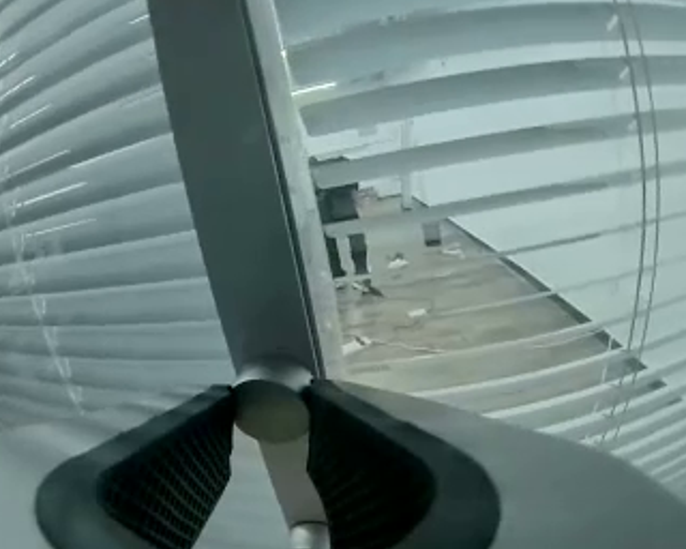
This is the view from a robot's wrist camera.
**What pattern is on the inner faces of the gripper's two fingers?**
A grid of ridges

**Can you see whether the surface at (155, 485) or the surface at (230, 123) is farther from the camera?**
The surface at (230, 123), it's more distant.

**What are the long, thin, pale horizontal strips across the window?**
They are the slats of a window blind.

**Is the separation between the spot at (200, 67) and the camera under 200 mm? (yes/no)**
Yes

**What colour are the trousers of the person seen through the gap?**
Black or very dark

